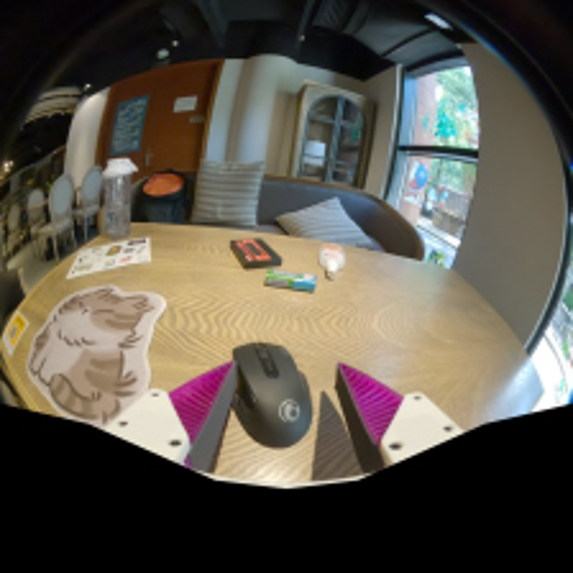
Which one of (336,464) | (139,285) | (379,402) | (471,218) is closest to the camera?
(379,402)

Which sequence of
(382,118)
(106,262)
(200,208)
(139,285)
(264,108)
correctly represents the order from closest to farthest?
(139,285), (106,262), (200,208), (382,118), (264,108)

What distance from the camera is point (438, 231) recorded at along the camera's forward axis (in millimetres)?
1409

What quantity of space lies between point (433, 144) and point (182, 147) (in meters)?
2.886

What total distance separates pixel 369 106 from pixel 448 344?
2.671 meters

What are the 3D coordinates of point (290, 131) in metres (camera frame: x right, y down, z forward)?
(0.041, -1.847, 2.226)

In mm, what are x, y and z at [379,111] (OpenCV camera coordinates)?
(1039, -1950, 1742)

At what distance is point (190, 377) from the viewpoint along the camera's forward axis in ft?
0.682

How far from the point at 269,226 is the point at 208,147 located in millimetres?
1811

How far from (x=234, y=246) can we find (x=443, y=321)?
1.591 ft

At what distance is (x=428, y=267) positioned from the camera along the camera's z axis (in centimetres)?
64.9

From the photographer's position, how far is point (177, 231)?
22.18 inches

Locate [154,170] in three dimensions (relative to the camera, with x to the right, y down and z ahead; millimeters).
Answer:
(-1832, -1602, 2386)

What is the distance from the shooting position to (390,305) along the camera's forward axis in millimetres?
397

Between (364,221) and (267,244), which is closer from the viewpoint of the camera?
(267,244)

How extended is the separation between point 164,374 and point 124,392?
55 mm

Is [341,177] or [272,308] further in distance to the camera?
[341,177]

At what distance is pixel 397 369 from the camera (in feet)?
0.845

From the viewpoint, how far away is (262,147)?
228.9 cm

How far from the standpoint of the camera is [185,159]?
7.916 ft

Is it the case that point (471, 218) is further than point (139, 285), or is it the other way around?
point (471, 218)

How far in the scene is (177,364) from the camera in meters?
0.218

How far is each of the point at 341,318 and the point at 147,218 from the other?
1.273 metres
